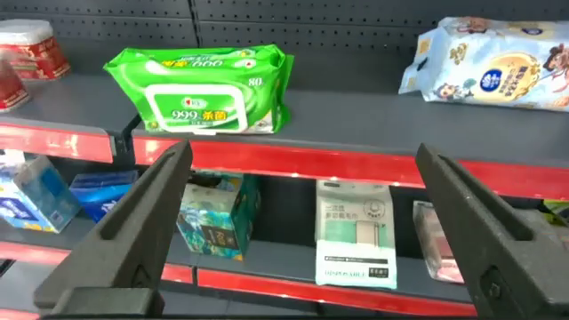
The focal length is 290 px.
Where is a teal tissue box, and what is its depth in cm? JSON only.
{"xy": [213, 218], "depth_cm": 57.6}
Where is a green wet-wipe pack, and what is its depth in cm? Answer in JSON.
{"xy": [200, 89], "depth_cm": 33.0}
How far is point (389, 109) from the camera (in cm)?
42.6
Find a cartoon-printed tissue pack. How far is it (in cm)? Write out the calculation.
Location: (498, 61)
Edges: (483, 103), (487, 18)
Size in pixels = sqrt((487 - 483)^2 + (103 - 18)^2) = 85 px
Real size: about 11.2 cm
Depth = focal length * real size / size in pixels = 290 * 11.2 / 85 = 38.2 cm
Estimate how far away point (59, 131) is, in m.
0.414
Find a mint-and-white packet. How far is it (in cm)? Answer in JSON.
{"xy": [356, 233], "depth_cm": 63.9}
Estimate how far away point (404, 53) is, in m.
0.567
